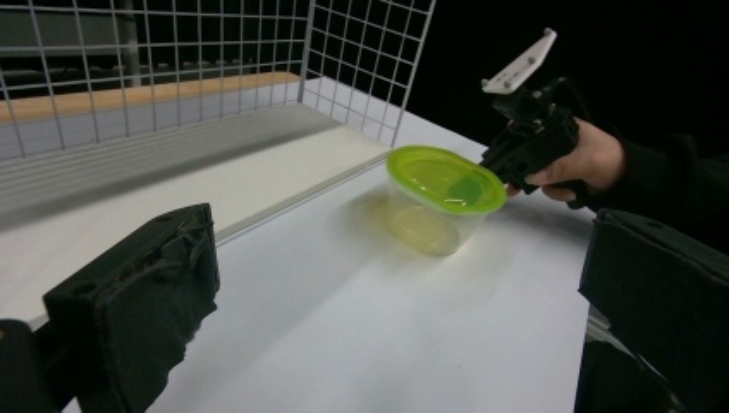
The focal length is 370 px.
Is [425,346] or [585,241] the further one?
[585,241]

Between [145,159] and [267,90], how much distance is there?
28.0 cm

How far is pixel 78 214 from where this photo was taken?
248mm

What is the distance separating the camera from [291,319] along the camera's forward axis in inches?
9.32

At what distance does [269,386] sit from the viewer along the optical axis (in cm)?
19.8

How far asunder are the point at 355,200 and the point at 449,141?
0.842ft

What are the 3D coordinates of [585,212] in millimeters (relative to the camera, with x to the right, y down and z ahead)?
(280, 7, 470)

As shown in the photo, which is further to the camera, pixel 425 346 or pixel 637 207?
pixel 637 207

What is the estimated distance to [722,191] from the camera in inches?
13.38

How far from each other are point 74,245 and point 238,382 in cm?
13.4

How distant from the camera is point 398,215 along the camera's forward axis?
324 millimetres

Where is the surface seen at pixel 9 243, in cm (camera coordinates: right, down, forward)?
(-20.7, 2.1, 21.6)

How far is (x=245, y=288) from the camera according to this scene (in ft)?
0.813

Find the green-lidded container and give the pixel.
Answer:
(442, 197)

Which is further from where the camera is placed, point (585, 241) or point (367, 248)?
point (585, 241)

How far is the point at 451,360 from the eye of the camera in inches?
9.39

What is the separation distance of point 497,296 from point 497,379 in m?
0.078

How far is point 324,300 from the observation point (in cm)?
25.5
